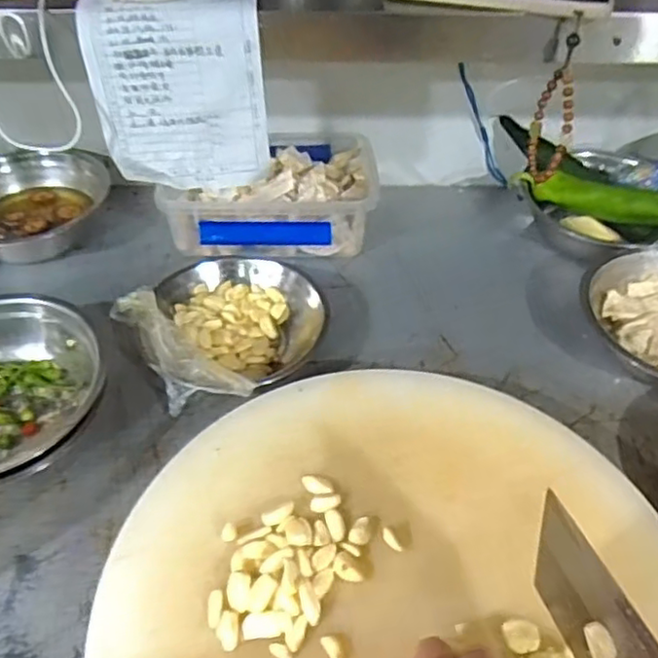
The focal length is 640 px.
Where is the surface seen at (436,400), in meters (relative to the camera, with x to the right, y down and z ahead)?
(0.095, 0.063, 0.567)

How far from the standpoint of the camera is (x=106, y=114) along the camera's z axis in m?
0.504

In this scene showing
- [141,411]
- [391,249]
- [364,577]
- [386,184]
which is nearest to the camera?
[364,577]

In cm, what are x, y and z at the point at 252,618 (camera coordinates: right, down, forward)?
(-5.1, 19.5, 43.3)

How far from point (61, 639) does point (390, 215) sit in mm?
589

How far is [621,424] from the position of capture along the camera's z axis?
61.5 centimetres

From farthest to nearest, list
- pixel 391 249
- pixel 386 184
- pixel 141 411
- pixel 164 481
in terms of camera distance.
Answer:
pixel 386 184 > pixel 391 249 > pixel 141 411 > pixel 164 481

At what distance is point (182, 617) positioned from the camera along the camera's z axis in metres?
0.440

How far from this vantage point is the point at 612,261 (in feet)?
2.390

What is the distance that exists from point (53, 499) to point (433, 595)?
33.0 centimetres

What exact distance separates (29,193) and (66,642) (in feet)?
1.914

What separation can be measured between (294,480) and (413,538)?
0.336 ft

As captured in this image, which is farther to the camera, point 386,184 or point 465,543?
point 386,184

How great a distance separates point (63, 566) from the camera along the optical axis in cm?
51.5

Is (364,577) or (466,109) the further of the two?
(466,109)

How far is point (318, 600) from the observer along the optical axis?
44.6 cm

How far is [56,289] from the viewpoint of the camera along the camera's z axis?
2.497 ft

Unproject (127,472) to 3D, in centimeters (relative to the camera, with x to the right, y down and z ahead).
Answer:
(-18.1, 12.8, 57.6)

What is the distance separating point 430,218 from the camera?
2.724 ft

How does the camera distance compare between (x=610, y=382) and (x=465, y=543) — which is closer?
(x=465, y=543)

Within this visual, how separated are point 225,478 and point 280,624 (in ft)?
0.404

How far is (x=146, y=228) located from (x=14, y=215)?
17.2 cm

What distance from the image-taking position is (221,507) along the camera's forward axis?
19.42 inches
